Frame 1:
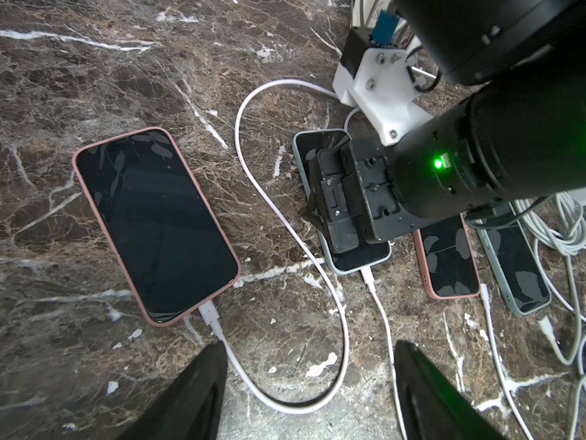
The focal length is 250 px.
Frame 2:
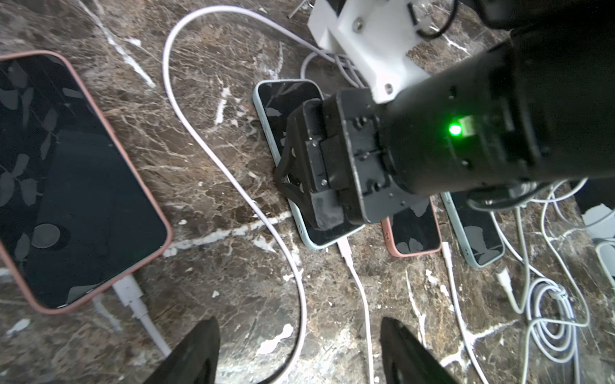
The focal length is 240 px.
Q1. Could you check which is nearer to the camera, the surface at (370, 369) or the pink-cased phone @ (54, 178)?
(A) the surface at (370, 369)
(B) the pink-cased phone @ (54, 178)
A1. (B)

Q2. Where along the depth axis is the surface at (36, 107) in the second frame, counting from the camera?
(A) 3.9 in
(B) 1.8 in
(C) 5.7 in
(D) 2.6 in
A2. (C)

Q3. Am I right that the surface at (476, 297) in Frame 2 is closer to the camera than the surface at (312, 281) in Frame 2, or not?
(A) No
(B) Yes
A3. (A)

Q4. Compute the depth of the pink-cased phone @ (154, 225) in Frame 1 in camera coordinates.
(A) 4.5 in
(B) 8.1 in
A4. (B)

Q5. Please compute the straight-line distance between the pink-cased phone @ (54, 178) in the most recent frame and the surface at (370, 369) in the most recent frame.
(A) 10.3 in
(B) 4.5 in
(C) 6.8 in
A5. (A)

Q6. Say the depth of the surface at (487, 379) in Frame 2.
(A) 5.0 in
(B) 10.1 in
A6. (B)

